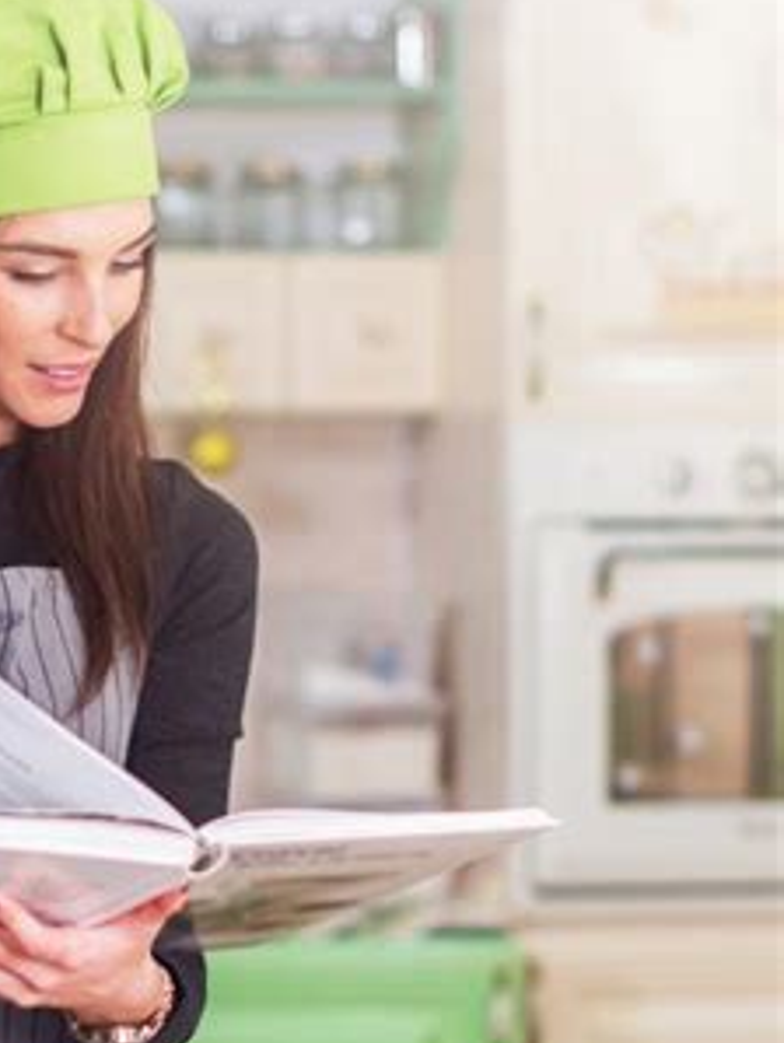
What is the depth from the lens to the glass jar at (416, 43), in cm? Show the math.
Opposite edges: (414, 6), (413, 90)
Actual size across the line of sight ≈ 11.3 cm
Apparent size = sqrt((414 - 413)^2 + (90 - 6)^2) = 84 px
Focal length ≈ 3290 px
Distance from the camera = focal length * actual size / apparent size = 3290 * 11.3 / 84 = 442.6 cm
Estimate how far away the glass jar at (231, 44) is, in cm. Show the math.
Opposite edges: (189, 48), (274, 48)
Actual size across the line of sight ≈ 11.6 cm
Apparent size = 274 - 189 = 85 px
Distance from the camera = focal length * actual size / apparent size = 3290 * 11.6 / 85 = 449.0 cm
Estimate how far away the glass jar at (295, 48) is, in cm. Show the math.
Opposite edges: (298, 16), (298, 80)
Actual size across the line of sight ≈ 8.7 cm
Apparent size = 80 - 16 = 64 px
Distance from the camera = focal length * actual size / apparent size = 3290 * 8.7 / 64 = 447.2 cm
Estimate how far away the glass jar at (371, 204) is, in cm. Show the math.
Opposite edges: (366, 158), (366, 249)
Actual size across the line of sight ≈ 12.4 cm
Apparent size = 249 - 158 = 91 px
Distance from the camera = focal length * actual size / apparent size = 3290 * 12.4 / 91 = 448.3 cm
